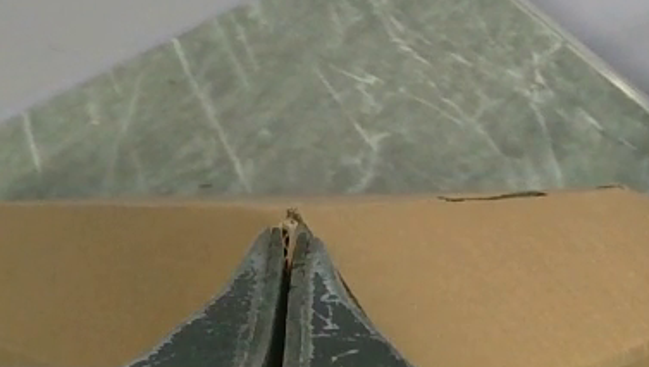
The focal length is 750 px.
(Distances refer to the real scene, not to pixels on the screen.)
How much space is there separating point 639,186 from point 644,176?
0.55 inches

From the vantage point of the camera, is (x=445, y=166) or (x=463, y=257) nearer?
(x=463, y=257)

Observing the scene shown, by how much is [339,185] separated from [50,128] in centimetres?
24.4

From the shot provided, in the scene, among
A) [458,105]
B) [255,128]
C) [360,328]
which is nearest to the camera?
[360,328]

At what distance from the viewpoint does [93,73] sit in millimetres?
649

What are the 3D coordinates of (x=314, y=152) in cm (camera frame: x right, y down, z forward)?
(-0.9, -2.7, 64.1)

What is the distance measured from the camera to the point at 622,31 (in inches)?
30.39

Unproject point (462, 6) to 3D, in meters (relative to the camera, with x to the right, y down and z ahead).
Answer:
(0.144, -0.186, 0.772)

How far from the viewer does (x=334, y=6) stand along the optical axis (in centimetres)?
74.2

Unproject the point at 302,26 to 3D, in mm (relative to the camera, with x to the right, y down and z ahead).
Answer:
(-22, -152, 719)

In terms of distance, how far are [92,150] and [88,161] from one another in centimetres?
1.0

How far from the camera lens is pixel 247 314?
0.100 metres

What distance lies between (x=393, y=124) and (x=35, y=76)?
0.308 meters

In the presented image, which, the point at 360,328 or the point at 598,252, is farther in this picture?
the point at 598,252

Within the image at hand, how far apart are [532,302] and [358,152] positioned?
45.3cm

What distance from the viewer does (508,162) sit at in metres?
0.668

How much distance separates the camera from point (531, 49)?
2.471 feet

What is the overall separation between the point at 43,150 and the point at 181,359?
1.829 feet

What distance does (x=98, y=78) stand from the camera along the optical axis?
64.8cm

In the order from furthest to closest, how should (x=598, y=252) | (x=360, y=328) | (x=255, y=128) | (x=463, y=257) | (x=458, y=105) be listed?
(x=458, y=105), (x=255, y=128), (x=598, y=252), (x=463, y=257), (x=360, y=328)

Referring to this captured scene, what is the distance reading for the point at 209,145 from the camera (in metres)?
0.627

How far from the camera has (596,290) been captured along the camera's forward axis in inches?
8.57

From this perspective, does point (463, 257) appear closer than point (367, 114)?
Yes
